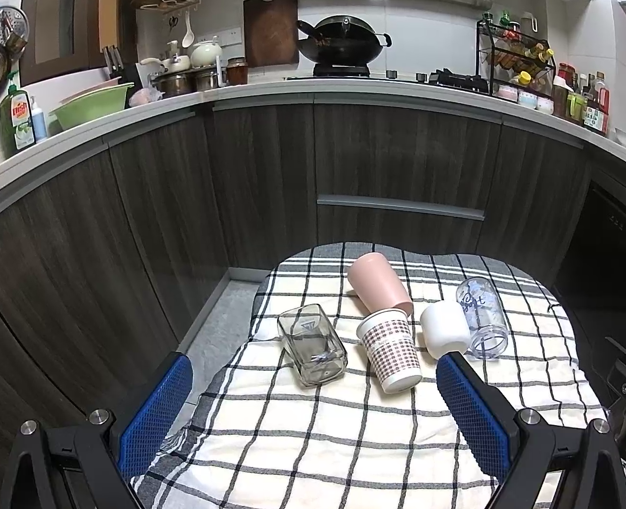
viewer distance to the wok seen at (342, 41) ... 82.6cm
nearest to cam (the dotted paper cup seen at (390, 349)|the spot at (450, 497)) ... the spot at (450, 497)
the white cup seen at (444, 330) depth value ... 35.8cm
the pink cup seen at (377, 283) z-depth ... 43.8cm
camera depth of the spot at (479, 344) ... 35.9cm
the spot at (379, 328) vs the checked cloth seen at (317, 448) farther ... the spot at (379, 328)
